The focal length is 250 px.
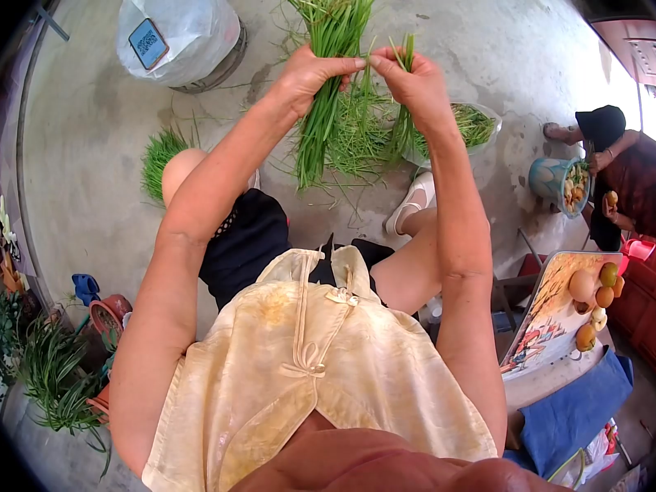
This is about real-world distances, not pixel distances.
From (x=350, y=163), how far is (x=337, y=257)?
0.355m

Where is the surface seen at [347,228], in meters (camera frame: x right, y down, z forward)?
(0.068, -0.060, 0.858)

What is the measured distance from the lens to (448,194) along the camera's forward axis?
294 mm

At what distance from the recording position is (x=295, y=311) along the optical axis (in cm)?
28.5

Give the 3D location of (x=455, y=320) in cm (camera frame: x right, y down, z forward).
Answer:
(15.6, 9.3, 27.3)

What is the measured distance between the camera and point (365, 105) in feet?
2.308

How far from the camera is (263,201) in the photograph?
1.763 feet

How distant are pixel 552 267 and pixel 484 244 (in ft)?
0.844

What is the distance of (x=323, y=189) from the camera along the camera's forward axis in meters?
0.809

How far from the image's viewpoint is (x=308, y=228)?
2.721ft

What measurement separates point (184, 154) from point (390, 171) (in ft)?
2.108

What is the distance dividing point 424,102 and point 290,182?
1.962ft

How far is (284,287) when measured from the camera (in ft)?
1.035

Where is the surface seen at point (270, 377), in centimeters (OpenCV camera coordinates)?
(-5.3, 11.7, 19.9)

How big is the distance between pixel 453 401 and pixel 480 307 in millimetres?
141

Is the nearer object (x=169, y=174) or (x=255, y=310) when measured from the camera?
(x=255, y=310)

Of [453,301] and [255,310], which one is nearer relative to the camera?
[255,310]

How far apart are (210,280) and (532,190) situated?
1.203 meters

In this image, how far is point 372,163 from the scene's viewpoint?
777mm

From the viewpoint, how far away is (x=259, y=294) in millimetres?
274
